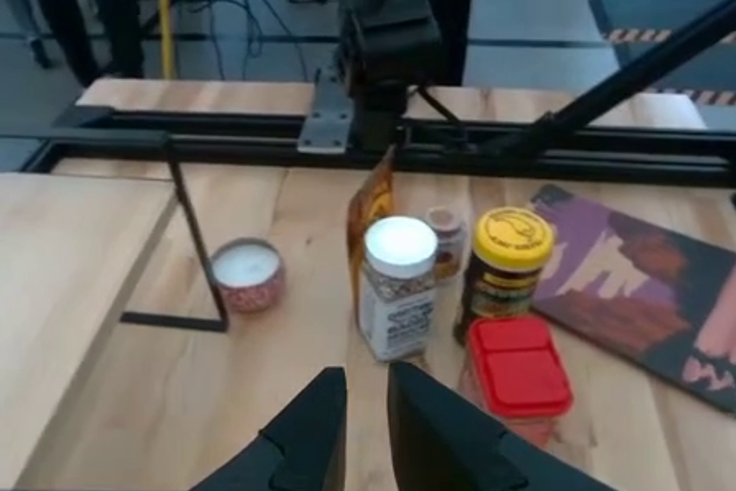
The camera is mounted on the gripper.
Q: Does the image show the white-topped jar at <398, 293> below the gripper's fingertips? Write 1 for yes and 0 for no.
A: 0.
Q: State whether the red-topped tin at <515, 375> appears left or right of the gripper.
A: Right.
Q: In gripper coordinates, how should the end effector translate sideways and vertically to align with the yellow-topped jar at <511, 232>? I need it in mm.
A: Right by 106 mm; down by 21 mm.
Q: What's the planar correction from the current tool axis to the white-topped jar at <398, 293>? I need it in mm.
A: Right by 36 mm; down by 60 mm.
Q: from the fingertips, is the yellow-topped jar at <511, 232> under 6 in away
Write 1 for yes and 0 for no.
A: 0
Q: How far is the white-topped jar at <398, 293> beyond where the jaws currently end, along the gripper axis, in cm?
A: Roughly 22.7 cm.
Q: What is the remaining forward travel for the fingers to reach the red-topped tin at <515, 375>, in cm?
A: Roughly 16.8 cm.
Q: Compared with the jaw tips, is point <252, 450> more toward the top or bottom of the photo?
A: Bottom.
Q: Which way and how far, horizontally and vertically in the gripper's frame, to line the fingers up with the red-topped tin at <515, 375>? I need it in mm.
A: Right by 95 mm; down by 87 mm.
